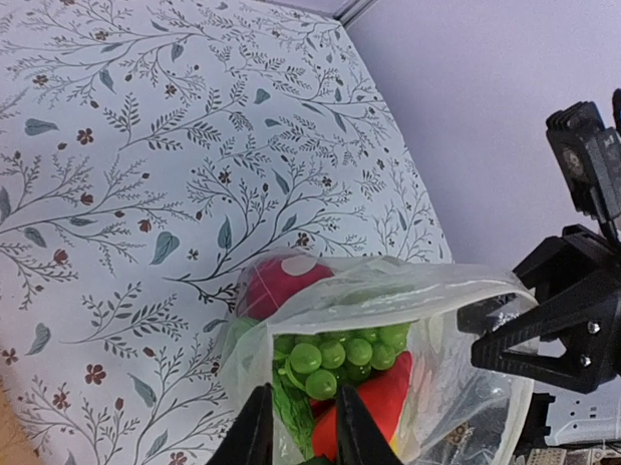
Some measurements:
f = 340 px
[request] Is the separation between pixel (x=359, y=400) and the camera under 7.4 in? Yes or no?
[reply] yes
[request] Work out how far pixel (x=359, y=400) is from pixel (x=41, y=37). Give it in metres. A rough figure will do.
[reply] 0.40 m
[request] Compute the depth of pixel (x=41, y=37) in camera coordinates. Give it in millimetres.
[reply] 233 mm
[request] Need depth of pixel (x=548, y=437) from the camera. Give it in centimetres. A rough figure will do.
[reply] 32 cm
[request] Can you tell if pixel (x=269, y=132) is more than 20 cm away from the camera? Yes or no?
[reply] yes
